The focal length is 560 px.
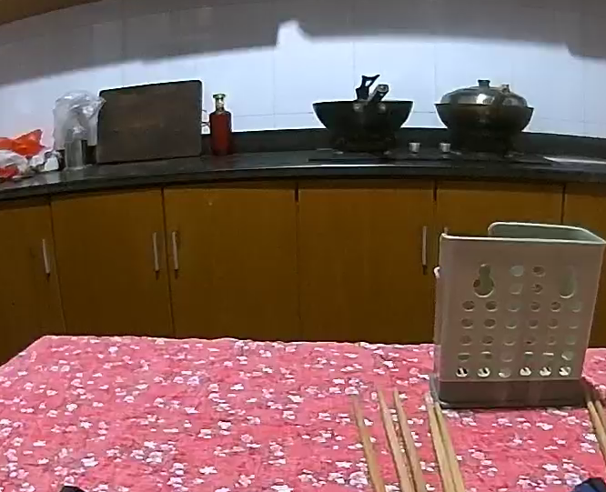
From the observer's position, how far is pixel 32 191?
1606 millimetres

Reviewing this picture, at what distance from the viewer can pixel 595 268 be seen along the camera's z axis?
15.82 inches

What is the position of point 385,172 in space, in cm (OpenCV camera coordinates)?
(22.2, -20.4, 151.6)

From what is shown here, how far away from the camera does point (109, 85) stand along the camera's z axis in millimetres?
2105

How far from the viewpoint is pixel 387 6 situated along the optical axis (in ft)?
6.48

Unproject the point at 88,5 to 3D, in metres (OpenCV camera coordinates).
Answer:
(-0.880, -1.017, 2.054)

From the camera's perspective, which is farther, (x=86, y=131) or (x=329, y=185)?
(x=86, y=131)

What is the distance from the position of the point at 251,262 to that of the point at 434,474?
50.01 inches

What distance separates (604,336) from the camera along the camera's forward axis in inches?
61.39

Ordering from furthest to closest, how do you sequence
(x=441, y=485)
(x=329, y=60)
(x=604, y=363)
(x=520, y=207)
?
(x=329, y=60)
(x=520, y=207)
(x=604, y=363)
(x=441, y=485)

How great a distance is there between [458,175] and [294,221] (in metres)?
0.47

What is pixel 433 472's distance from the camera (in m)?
0.35

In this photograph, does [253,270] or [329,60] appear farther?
[329,60]

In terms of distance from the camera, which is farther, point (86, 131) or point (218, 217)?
point (86, 131)

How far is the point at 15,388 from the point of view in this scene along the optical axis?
484 millimetres

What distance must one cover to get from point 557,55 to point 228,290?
1.52 metres

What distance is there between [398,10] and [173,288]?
1300 mm

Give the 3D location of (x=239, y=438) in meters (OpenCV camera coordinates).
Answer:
(-0.049, 0.143, 0.402)

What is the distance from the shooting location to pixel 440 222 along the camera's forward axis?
1.53 m

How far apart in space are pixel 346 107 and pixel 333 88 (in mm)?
397

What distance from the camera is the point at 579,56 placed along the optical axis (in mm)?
1932

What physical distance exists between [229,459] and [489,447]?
0.619 ft

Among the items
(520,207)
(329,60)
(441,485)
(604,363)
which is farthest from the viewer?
(329,60)
